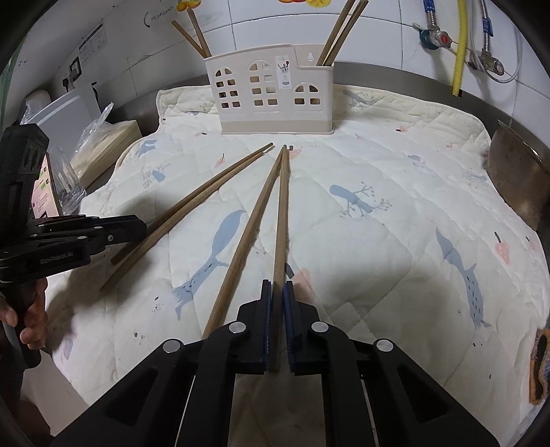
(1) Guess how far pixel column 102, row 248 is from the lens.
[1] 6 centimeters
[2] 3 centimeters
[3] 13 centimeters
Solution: 3
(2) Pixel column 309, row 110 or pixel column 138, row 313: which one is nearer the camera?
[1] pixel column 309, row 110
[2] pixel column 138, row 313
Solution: 2
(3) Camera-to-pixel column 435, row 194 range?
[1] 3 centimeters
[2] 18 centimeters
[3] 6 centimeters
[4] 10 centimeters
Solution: 2
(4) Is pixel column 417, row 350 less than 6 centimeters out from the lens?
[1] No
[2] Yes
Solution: 1
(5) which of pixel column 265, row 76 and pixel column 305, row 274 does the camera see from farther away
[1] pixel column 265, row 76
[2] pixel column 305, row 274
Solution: 1
